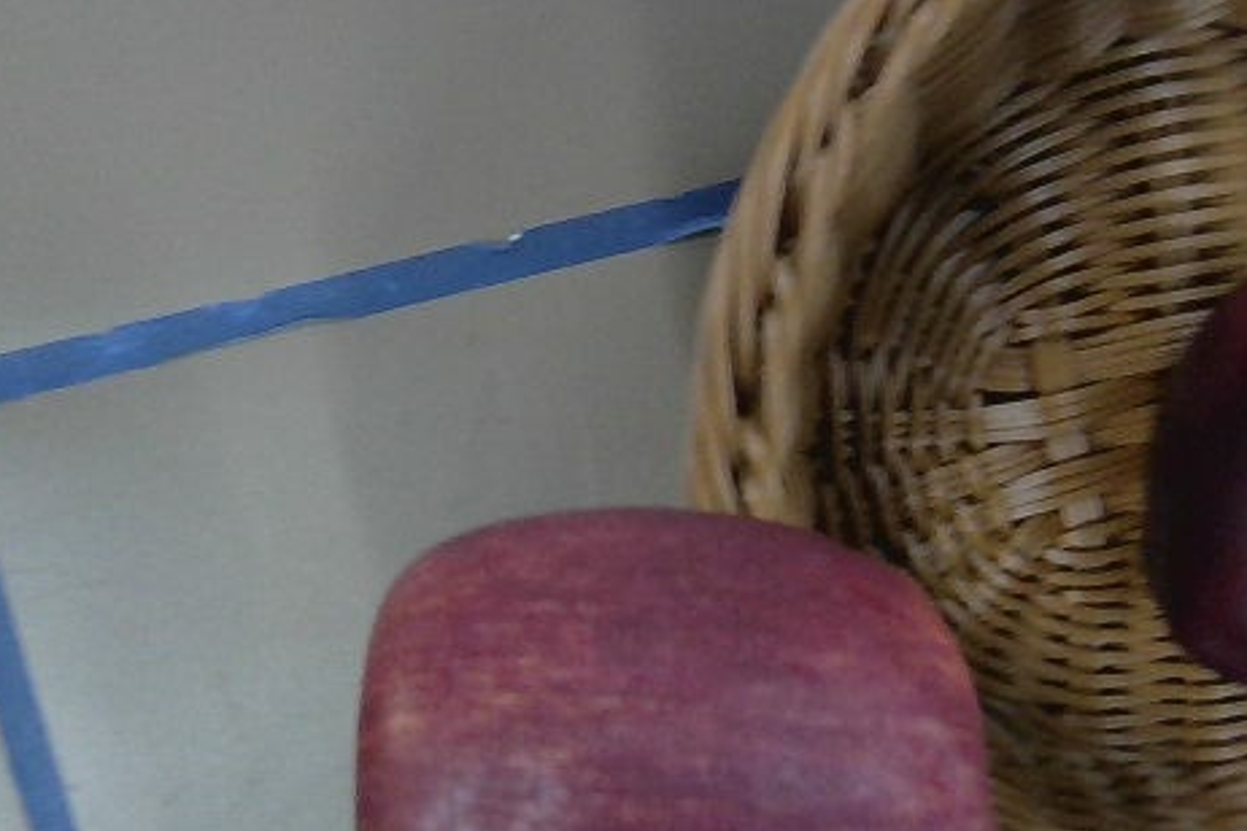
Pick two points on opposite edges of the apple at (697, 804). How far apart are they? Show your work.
Physical size ≈ 6.5 cm
Opposite edges: (357, 804), (989, 804)
Size in the image = 989 - 357 = 632 px
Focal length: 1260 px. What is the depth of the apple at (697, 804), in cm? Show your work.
Distance from the camera = focal length × physical size / size in the image = 1260 × 6.5 / 632 = 13.0 cm
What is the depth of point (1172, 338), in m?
0.274
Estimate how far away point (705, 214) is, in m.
0.271
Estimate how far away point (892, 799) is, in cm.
12.2
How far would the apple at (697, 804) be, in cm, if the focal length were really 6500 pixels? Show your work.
Distance from the camera = focal length × physical size / size in the image = 6500 × 6.5 / 632 = 66.9 cm
